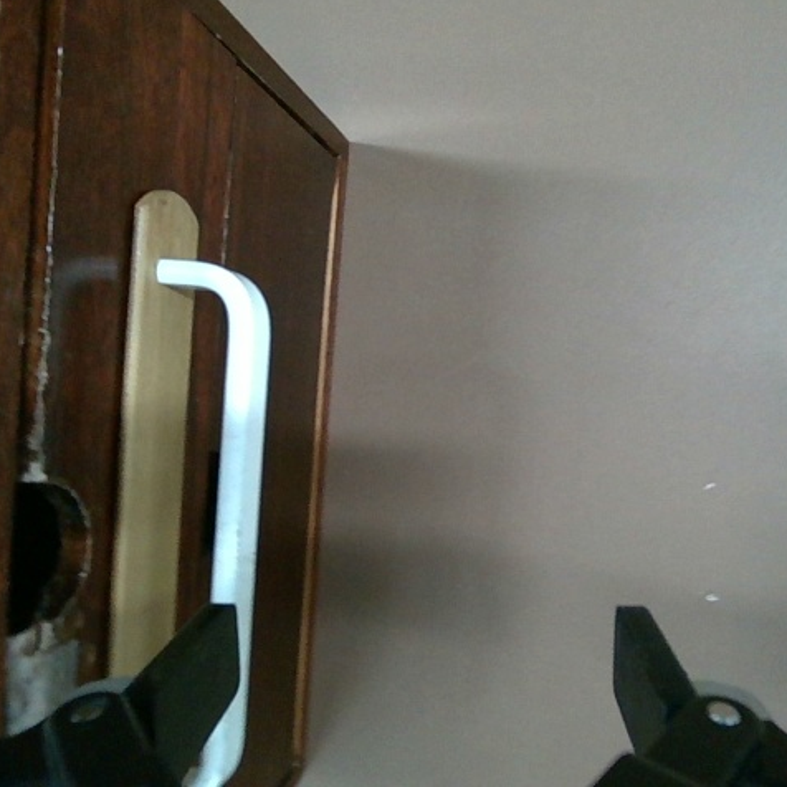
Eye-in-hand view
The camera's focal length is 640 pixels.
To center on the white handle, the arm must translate left.
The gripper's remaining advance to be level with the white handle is 3.0 centimetres.
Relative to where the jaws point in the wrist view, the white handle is 8.6 centimetres up.
